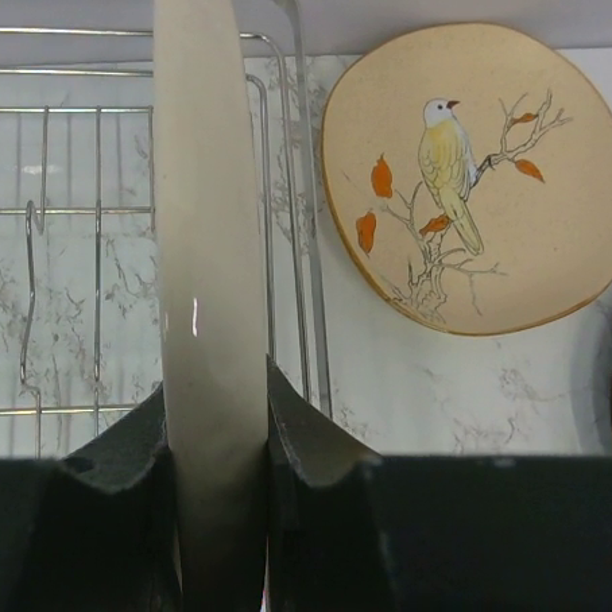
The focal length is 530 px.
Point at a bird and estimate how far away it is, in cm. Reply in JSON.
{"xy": [446, 163], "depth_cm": 33.7}
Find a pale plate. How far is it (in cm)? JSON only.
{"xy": [480, 170], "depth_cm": 33.8}
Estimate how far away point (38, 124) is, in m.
0.325
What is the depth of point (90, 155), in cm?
32.5
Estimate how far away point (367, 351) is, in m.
0.320
